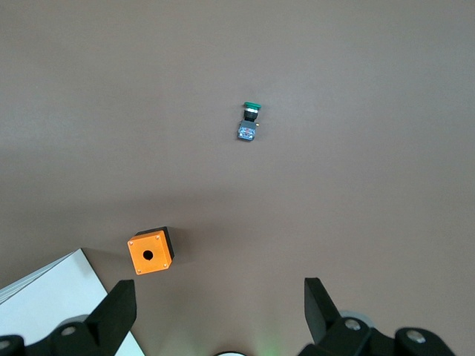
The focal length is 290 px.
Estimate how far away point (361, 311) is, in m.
0.703
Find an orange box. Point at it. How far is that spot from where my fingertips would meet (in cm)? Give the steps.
Where the fingertips would meet: pixel (220, 283), depth ≈ 16.4 cm
Orange box: pixel (151, 248), depth ≈ 61.1 cm
Ahead = object depth - fingertip depth = 61.1 - 16.4 = 44.7 cm
Right of the fingertips ≈ -17.7 cm
Down from the fingertips ≈ 8.9 cm
Distance = √(ahead² + right² + down²) = √(44.7² + (-17.7)² + 8.9²) = 48.9 cm
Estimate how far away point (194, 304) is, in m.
0.698
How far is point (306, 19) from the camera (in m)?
0.609
